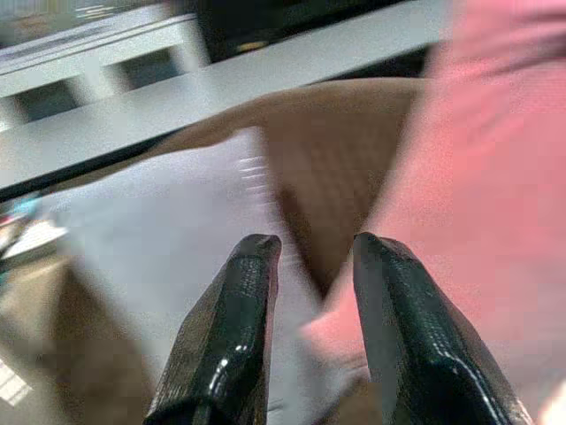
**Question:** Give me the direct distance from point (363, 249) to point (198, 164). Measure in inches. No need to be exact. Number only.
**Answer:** 15

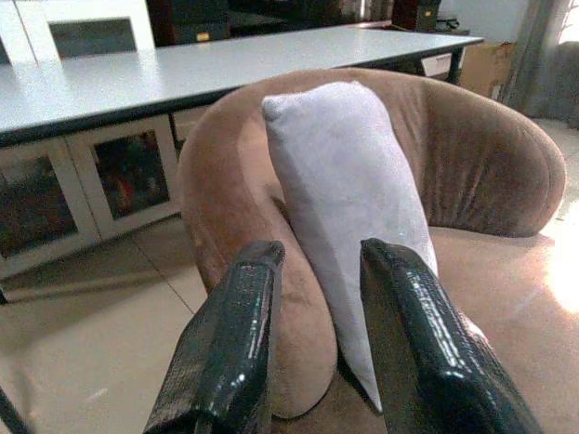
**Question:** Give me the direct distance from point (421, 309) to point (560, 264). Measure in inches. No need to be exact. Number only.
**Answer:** 35

